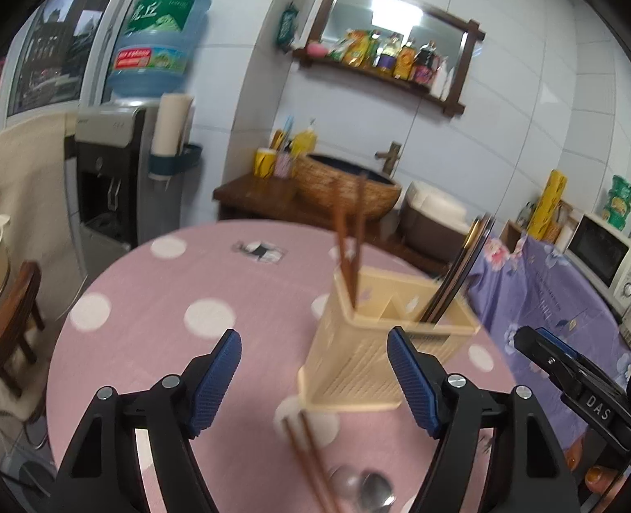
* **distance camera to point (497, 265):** 67.8 cm
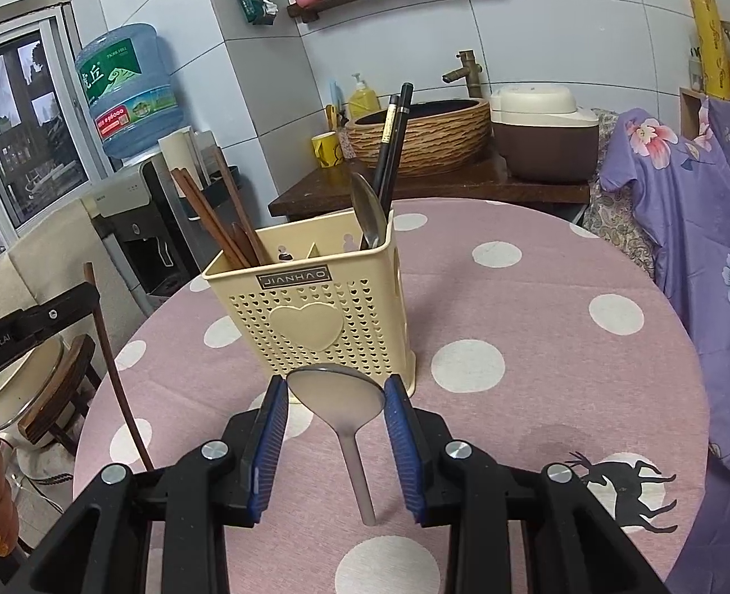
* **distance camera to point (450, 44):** 83.8 cm
